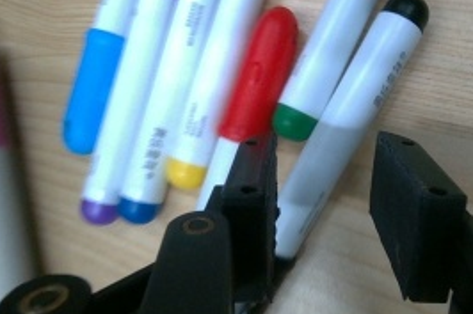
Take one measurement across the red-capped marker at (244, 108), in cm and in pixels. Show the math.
Actual size ≈ 1.5 cm
Endpoints: (227, 103), (271, 118)
Size in the image = sqrt((271 - 227)^2 + (118 - 103)^2) = 46 px
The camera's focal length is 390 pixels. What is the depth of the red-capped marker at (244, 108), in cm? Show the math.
Distance = focal length * actual size / size in the image = 390 * 1.5 / 46 = 12.7 cm
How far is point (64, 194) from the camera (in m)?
0.16
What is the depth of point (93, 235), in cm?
15.6
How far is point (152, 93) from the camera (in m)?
0.14
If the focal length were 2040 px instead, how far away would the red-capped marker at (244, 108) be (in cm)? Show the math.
Distance = focal length * actual size / size in the image = 2040 * 1.5 / 46 = 66.5 cm
